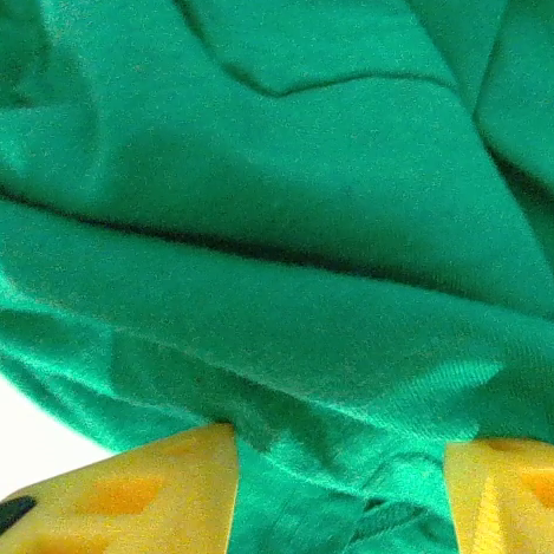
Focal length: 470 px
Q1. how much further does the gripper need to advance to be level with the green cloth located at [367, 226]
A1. 0.006 meters

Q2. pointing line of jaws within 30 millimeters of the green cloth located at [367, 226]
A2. no

